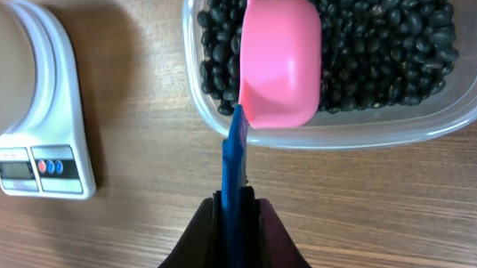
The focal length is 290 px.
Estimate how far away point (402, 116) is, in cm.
16.2
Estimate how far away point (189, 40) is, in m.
0.173
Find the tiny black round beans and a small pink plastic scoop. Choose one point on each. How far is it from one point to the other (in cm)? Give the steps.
Tiny black round beans: at (375, 36), depth ≈ 17.9 cm
Small pink plastic scoop: at (281, 59), depth ≈ 13.4 cm
Offset in the image plane ≈ 6.9 cm
Depth offset = 17.9 − 13.4 = 4.5 cm
Straight-line distance = √(offset in the image plane² + depth offset²) = √(6.9² + 4.5²) = 8.2 cm
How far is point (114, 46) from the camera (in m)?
0.288
